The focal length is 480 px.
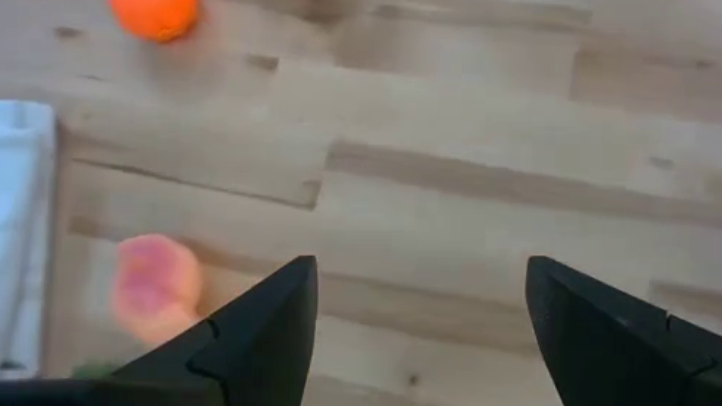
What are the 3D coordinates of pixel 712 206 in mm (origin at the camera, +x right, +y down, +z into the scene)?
(183, 2, 235)

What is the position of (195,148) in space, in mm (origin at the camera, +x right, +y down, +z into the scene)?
(-102, -34, 299)

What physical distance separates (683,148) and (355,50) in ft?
0.629

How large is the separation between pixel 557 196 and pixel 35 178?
0.302 m

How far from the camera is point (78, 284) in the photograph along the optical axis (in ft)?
0.988

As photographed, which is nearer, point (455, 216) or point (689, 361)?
point (689, 361)

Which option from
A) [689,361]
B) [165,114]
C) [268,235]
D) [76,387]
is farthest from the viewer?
[165,114]

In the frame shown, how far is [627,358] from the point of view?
6.9 cm

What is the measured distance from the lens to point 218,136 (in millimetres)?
297

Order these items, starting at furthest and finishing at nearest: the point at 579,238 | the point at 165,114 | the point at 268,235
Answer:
the point at 165,114
the point at 268,235
the point at 579,238

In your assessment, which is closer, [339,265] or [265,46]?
[339,265]

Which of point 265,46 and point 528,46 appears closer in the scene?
point 528,46

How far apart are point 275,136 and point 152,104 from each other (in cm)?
8.6

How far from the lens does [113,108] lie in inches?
12.37

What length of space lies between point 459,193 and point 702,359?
20.6cm

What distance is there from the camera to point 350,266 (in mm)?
270

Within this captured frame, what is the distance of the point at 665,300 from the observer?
0.768 feet

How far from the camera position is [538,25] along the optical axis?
0.876ft

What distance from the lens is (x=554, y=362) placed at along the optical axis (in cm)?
9.0

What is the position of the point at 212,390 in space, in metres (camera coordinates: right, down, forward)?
(-0.017, 0.021, 0.056)

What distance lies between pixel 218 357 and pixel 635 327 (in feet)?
0.196

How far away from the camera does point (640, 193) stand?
24.4cm

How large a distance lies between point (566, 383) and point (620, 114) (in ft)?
0.694
